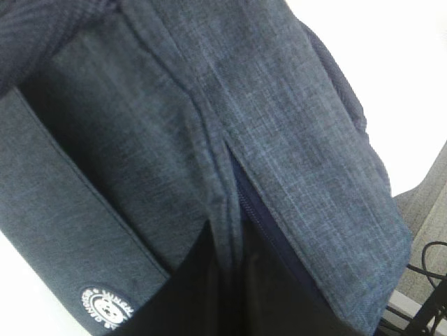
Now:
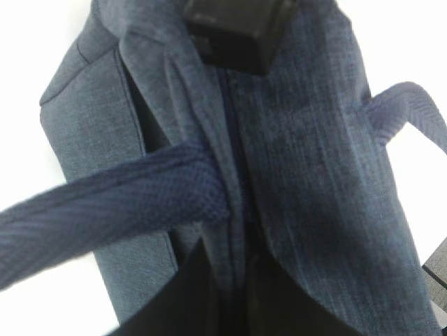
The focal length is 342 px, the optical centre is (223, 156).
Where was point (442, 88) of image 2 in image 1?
[354, 60]
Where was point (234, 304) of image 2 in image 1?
on the gripper
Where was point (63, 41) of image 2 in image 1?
out of view
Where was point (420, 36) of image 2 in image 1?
[325, 15]
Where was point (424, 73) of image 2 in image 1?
[334, 48]
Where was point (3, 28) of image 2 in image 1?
out of view
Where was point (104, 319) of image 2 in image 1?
[36, 308]
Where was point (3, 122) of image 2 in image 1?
out of view
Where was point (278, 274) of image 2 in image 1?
on the gripper
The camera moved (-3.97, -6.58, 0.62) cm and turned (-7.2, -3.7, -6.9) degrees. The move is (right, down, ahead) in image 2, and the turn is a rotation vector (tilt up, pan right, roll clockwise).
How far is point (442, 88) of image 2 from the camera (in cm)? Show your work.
Same point in image 1: (354, 60)
Lens distortion: small
Corrected for the turn = (354, 60) rotated by (7.2, 3.7, 6.9) degrees = (400, 28)
Parallax in y = 28 - 88 = -60 px
Pixels from centre = 28 - 156 = -128 px
Depth = (focal length * move down - pixels from centre * move ahead) / parallax = (342 * (-6.58) - (-128) * 0.62) / (-60) = (-2250.36 - (-79.36)) / (-60) = -2171 / (-60) = 36.2 cm
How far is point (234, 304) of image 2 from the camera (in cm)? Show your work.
Same point in image 1: it moves with the camera, so can't triangulate
Depth by eye: about 8.6 cm
